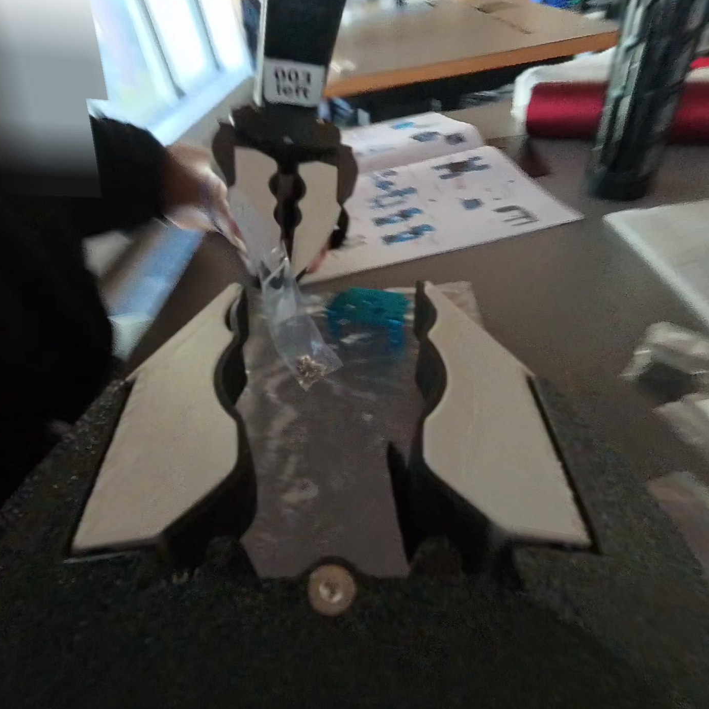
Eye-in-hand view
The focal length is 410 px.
Prompt: Tell me the distance from the viewpoint to pixel column 539, row 120. Roughly is fine. Write numbers in words.
Response: Fifty centimetres

Prompt: What is the depth value of pixel column 118, row 492? Roughly is fine. Write numbers in words.
Response: Seven centimetres

Prompt: What distance separates pixel column 266, row 585 from the camera? Roughly is fine. Write numbers in words.
Response: Five centimetres

Prompt: How far is pixel column 238, row 220 from where the picture was taken? Roughly is fine. Write numbers in words.
Response: Twenty-one centimetres

Prompt: Does the camera see pixel column 142, row 370 at a greater distance than pixel column 629, row 66?
Response: No

Prompt: From where this photo was taken, how far away is pixel column 487, row 441? Roughly is fine. Write numbers in words.
Response: Eight centimetres

